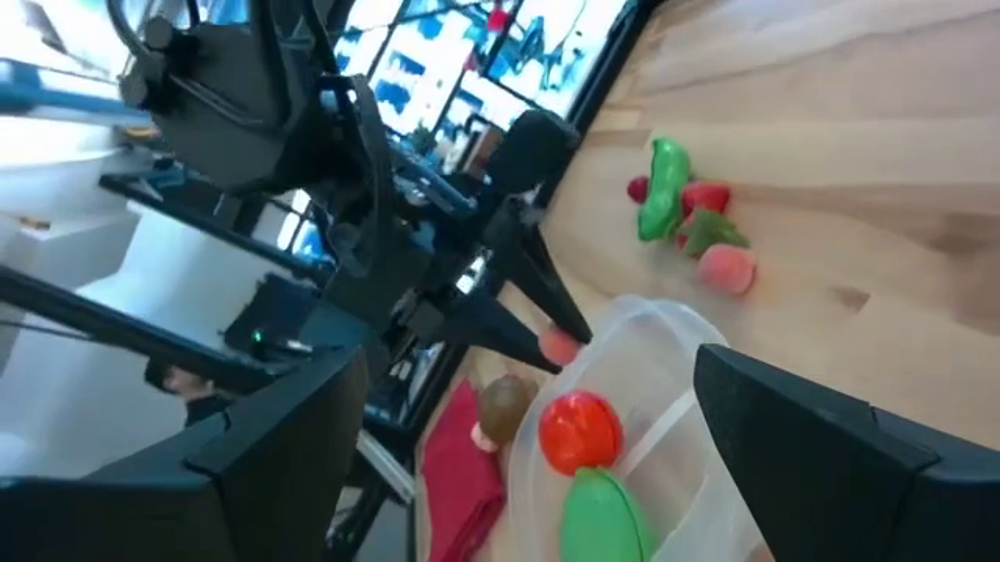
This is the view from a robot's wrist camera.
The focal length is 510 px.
In gripper-forward terms, how far away is the red strawberry seen at [707, 194] from the tips, in inches?
Around 10.0 in to go.
Where does the green pea pod sit laterally compared with the fingertips, in inches?
5.0 in to the right, roughly.
Left/right offset of the red strawberry seen at [707, 194] with respect to the end effector, in inches?
That's 5.2 in to the right.
How far in front of the tool tip does the green pea pod sit along the gripper's axis, ignoring sideways offset, in inches?
12.4 in along the approach axis.
